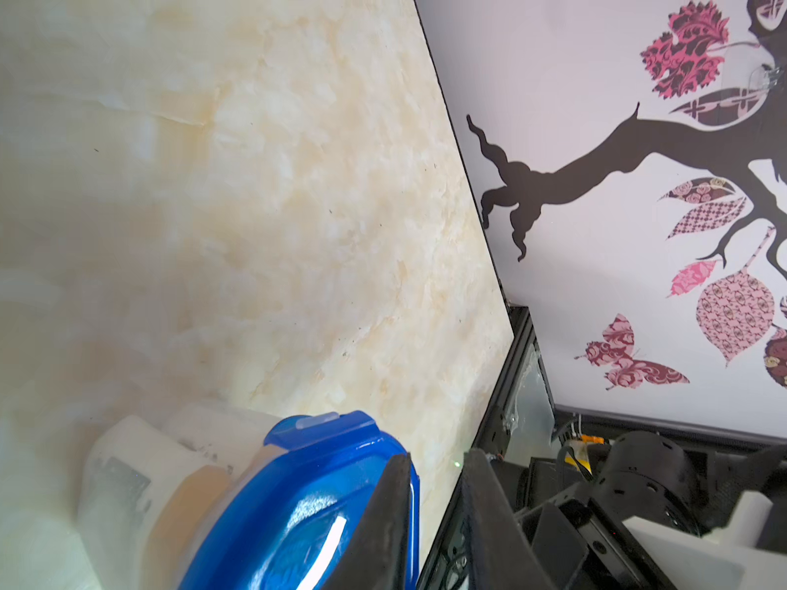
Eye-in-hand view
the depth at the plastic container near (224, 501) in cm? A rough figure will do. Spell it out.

Nine centimetres.

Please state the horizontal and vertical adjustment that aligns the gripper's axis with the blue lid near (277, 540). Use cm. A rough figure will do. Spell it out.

Four centimetres to the left, then one centimetre down.

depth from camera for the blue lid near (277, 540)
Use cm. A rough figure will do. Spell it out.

Nine centimetres.

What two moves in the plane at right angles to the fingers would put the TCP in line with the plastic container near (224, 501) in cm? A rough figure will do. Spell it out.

Six centimetres to the left, then zero centimetres down.

